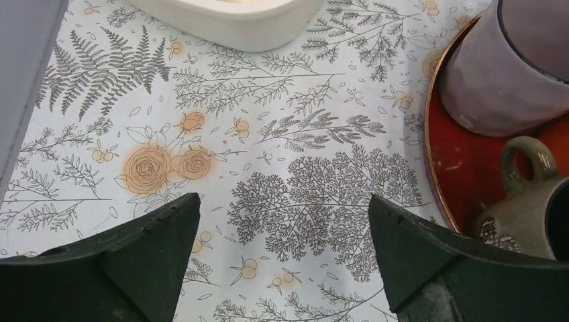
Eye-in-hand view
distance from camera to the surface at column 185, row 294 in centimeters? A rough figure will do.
22 centimeters.

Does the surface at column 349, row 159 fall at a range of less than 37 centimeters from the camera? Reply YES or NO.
YES.

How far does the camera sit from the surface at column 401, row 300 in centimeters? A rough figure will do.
10 centimeters.

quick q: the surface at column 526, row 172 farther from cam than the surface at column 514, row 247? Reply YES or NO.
YES.

